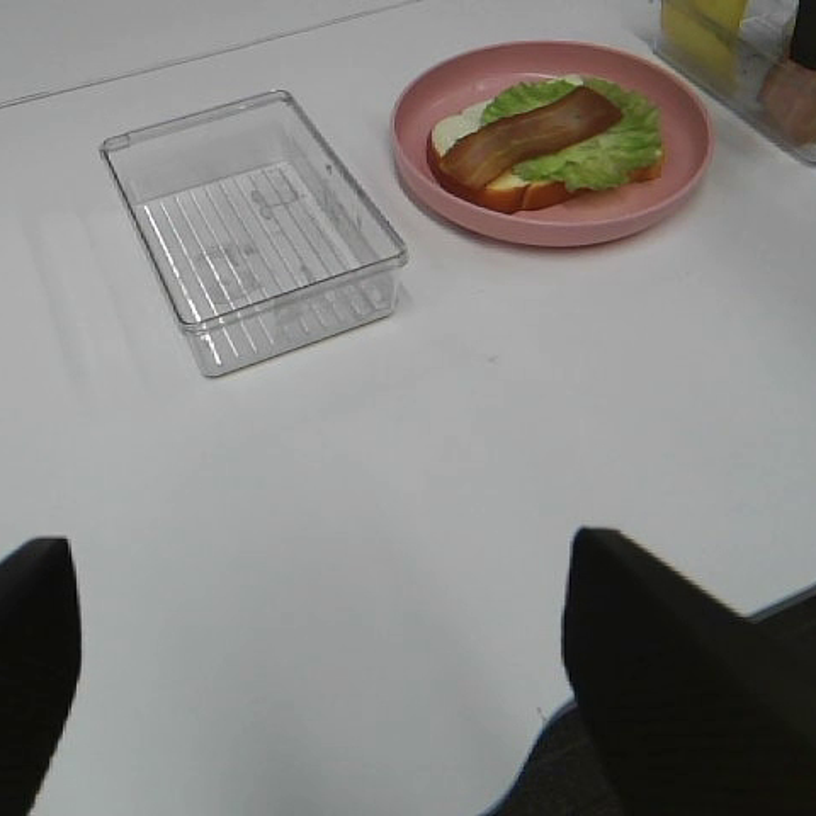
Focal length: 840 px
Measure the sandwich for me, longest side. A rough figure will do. 16 cm
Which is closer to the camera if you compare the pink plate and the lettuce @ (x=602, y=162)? the lettuce
